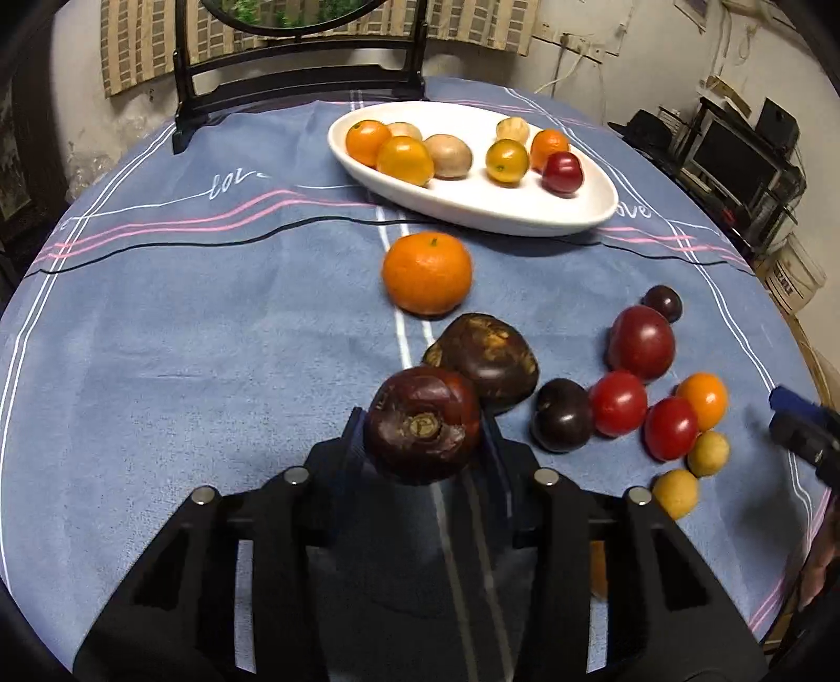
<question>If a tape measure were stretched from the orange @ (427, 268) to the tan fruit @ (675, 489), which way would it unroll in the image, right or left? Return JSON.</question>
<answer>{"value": "right"}</answer>
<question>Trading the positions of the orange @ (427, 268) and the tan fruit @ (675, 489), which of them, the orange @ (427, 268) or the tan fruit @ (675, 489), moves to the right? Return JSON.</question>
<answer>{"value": "the orange"}</answer>
